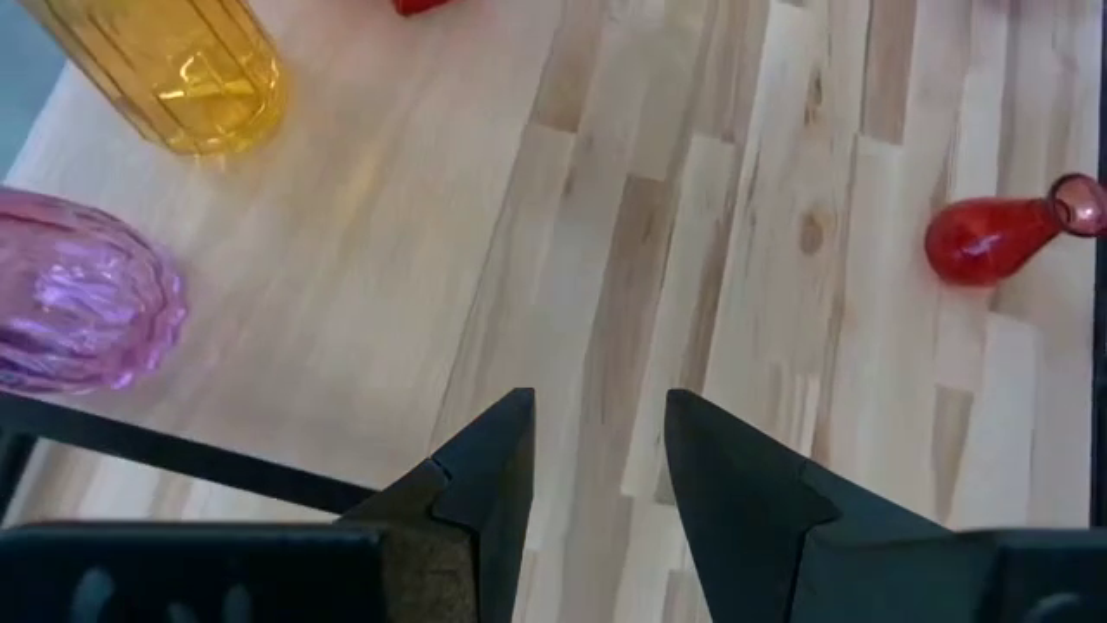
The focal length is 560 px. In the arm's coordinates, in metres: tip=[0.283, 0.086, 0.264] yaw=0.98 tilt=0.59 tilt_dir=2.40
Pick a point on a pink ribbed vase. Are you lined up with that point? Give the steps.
Pink ribbed vase: pixel (94, 310)
Where the gripper would land: (532, 440)
Gap right in the picture: about -0.155 m
Gap up in the picture: about 0.038 m
Picture right, in the arm's axes = (cos(yaw), sin(yaw)) = (cos(0.98), sin(0.98)) = (0.557, 0.830)
Picture up, in the arm's axes = (-sin(yaw), cos(yaw)) = (-0.830, 0.557)
Move = gap right * picture right + gap up * picture up = -0.155 * (0.557, 0.830) + 0.038 * (-0.830, 0.557) = (-0.118, -0.107) m
Target = tip + move = (0.283, 0.086) + (-0.118, -0.107) = (0.165, -0.021) m
Length of the move = sqrt((-0.118)^2 + (-0.107)^2) = 0.159 m
Lined up (within 0.02 m)? 0.159 >= 0.02, so no
